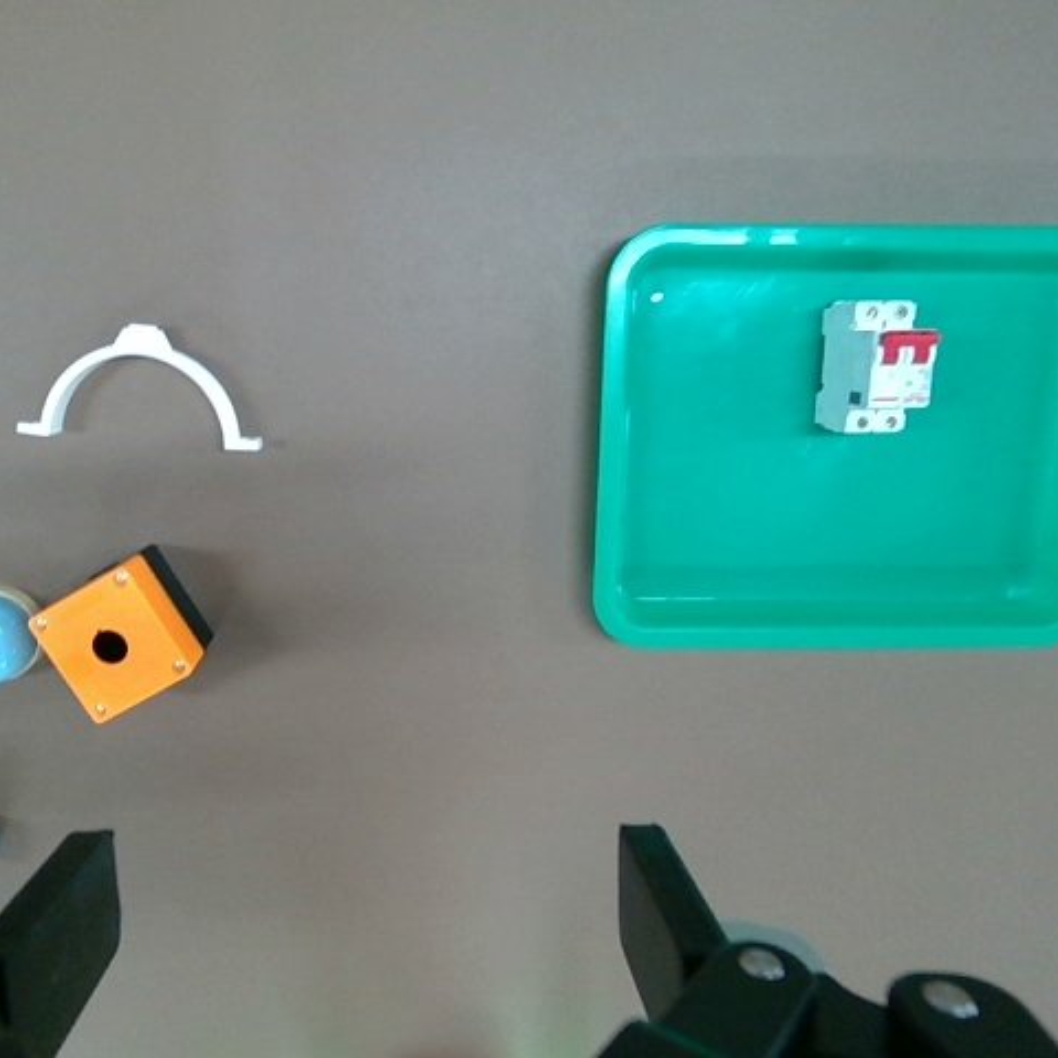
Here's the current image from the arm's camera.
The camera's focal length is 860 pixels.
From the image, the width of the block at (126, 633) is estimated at 0.089 m.
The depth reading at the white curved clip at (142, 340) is 0.523 m.
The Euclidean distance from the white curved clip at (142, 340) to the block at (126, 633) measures 0.179 m.
